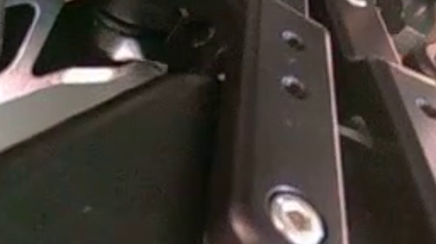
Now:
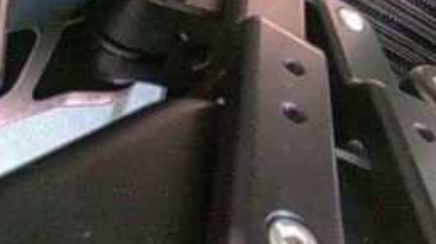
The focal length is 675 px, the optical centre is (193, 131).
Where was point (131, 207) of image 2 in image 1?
on the gripper
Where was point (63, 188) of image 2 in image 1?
on the gripper
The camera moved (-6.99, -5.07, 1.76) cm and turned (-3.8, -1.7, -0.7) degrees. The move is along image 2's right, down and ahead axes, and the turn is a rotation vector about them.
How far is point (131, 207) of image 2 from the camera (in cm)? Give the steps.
In image 1: it moves with the camera, so can't triangulate
Depth ~ 7.9 cm
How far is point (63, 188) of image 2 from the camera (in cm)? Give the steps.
In image 1: it moves with the camera, so can't triangulate
Depth ~ 7.7 cm
